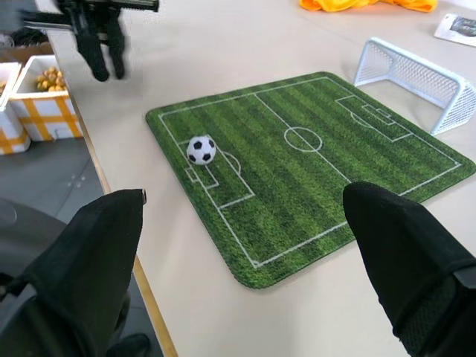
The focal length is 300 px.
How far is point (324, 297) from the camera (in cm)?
16.4
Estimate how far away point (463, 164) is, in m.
0.25
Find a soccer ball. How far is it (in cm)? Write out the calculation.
Location: (201, 150)
Edges: (187, 150), (215, 150)
Apparent size = 215 - 187 = 28 px
True size: about 2.2 cm
Distance from the camera = focal length * true size / apparent size = 300 * 2.2 / 28 = 23.6 cm
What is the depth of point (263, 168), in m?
0.24
